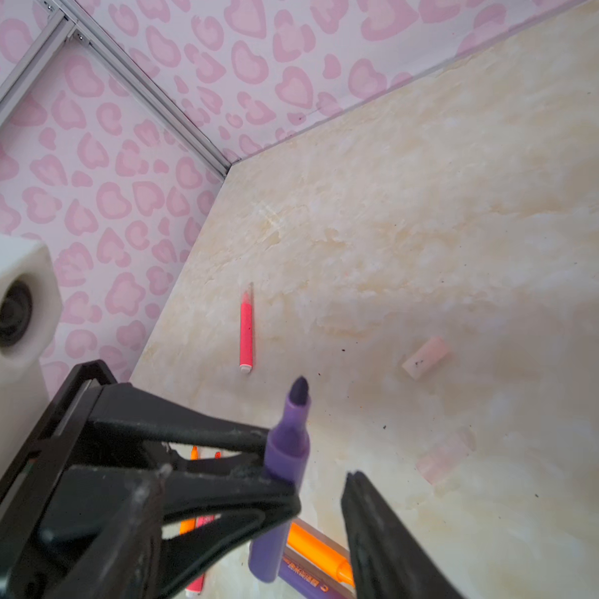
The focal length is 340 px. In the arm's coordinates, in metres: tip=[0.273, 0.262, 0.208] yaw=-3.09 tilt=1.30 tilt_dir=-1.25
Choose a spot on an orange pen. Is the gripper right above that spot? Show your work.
Orange pen: pixel (308, 545)
Where the gripper would land: (475, 556)
Gap right in the picture ~ -0.114 m
Gap up in the picture ~ 0.015 m
Picture right, in the arm's axes = (cos(yaw), sin(yaw)) = (cos(-3.09), sin(-3.09)) = (-0.999, -0.052)
Picture up, in the arm's axes = (-sin(yaw), cos(yaw)) = (0.052, -0.999)
Move = gap right * picture right + gap up * picture up = -0.114 * (-0.999, -0.052) + 0.015 * (0.052, -0.999) = (0.115, -0.009) m
Target = tip + move = (0.273, 0.262) + (0.115, -0.009) = (0.388, 0.253) m
Length of the move = sqrt(0.115**2 + (-0.009)**2) = 0.115 m
Lined up (within 0.02 m)? 0.115 >= 0.02, so no
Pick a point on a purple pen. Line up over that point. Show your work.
Purple pen: pixel (288, 440)
Where the gripper would land: (475, 556)
Gap right in the picture ~ 0.006 m (as if seen from straight overhead; perspective puts the point's pixel left of the landing spot)
Gap up in the picture ~ 0.016 m
Picture right, in the arm's axes = (cos(yaw), sin(yaw)) = (cos(-3.09), sin(-3.09)) = (-0.999, -0.052)
Picture up, in the arm's axes = (-sin(yaw), cos(yaw)) = (0.052, -0.999)
Move = gap right * picture right + gap up * picture up = 0.006 * (-0.999, -0.052) + 0.016 * (0.052, -0.999) = (-0.005, -0.016) m
Target = tip + move = (0.273, 0.262) + (-0.005, -0.016) = (0.268, 0.246) m
Length of the move = sqrt((-0.005)**2 + (-0.016)**2) = 0.017 m
Lined up already (within 0.02 m)? 0.017 < 0.02, so yes
